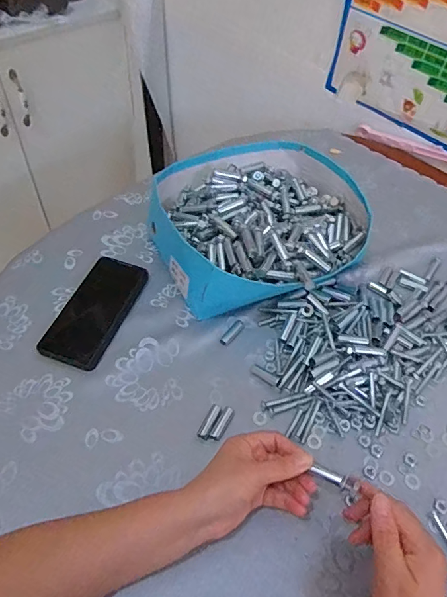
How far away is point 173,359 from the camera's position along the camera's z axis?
1.766 ft

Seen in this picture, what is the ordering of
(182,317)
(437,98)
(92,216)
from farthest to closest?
(437,98) → (92,216) → (182,317)

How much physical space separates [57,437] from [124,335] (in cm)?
14.3

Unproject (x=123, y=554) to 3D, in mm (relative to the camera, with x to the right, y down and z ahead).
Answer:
(-81, 208, 353)

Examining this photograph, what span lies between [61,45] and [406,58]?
824 millimetres

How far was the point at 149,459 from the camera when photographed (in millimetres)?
460

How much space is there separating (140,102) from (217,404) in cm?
105.5

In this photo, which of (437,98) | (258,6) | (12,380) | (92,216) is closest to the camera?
(12,380)

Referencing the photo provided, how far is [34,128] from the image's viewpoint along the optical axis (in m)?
1.174

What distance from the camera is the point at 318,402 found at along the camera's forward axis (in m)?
0.504

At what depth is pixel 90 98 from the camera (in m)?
1.214

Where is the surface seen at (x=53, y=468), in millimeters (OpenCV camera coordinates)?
(-175, 175, 448)

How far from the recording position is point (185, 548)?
36.9 centimetres

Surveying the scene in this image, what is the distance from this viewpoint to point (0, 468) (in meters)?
0.443

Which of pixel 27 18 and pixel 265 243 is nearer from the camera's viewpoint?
pixel 265 243

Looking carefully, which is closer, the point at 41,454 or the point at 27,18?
the point at 41,454

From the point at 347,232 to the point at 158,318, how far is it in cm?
29.0

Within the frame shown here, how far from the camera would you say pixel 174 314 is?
1.905 ft

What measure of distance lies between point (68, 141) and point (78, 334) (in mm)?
901

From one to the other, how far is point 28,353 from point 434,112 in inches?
30.74

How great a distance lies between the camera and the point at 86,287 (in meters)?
0.593

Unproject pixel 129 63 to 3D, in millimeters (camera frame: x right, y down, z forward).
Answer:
(-258, -646, 1198)

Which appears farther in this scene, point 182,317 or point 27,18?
point 27,18
